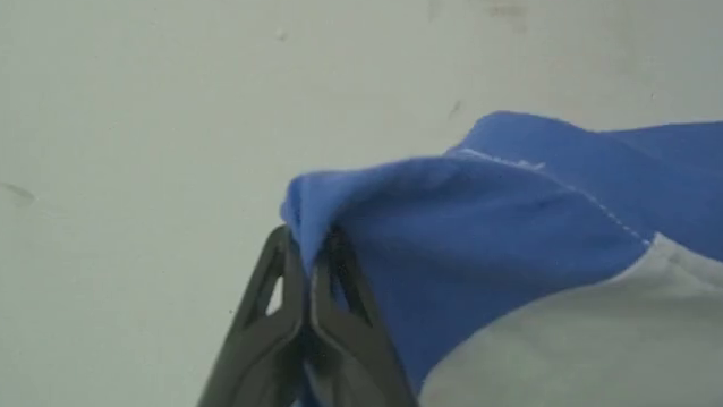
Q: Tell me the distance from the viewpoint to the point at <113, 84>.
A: 20.7 cm
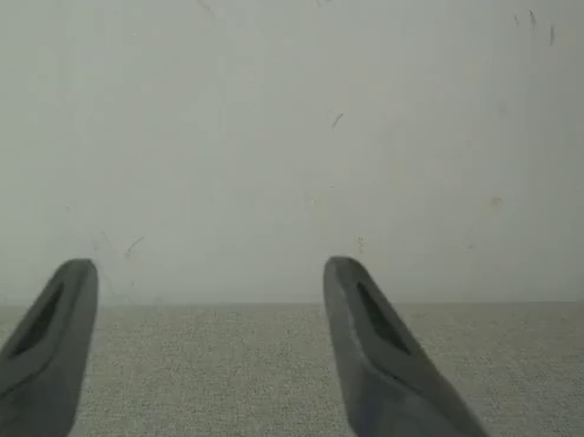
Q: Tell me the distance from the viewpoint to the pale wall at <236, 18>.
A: 48.9 cm
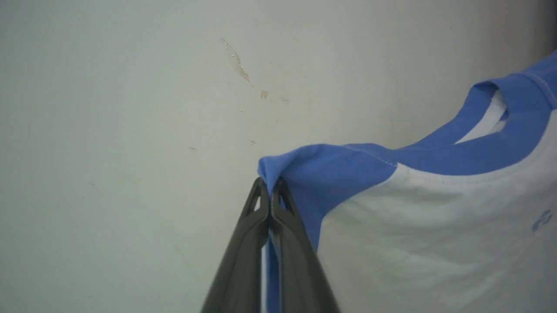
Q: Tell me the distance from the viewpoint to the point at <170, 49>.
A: 37.1 cm
